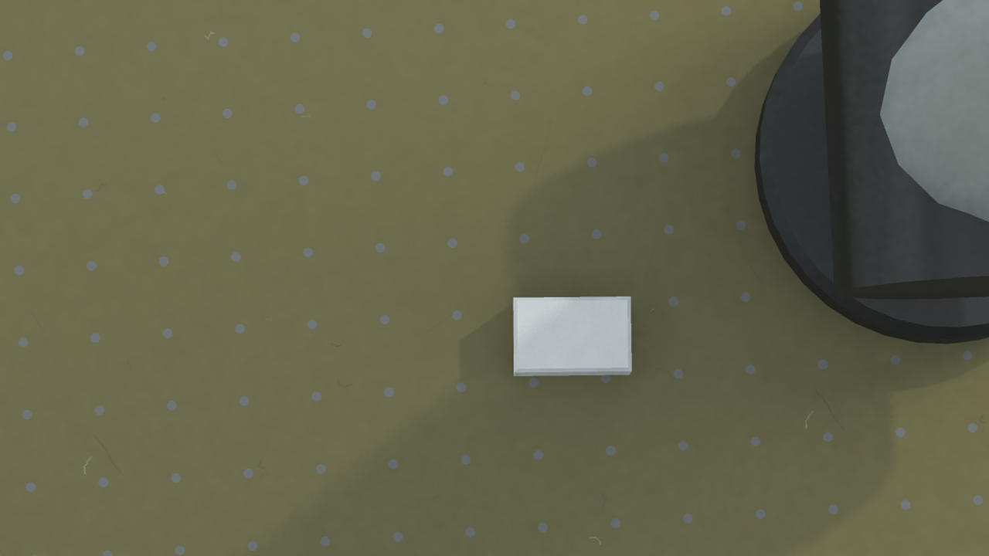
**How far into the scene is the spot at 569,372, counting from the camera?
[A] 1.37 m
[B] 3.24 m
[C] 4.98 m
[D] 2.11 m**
[A] 1.37 m

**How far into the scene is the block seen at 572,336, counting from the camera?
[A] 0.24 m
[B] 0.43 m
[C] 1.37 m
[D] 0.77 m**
[C] 1.37 m

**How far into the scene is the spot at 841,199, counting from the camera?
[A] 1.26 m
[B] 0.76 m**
[A] 1.26 m

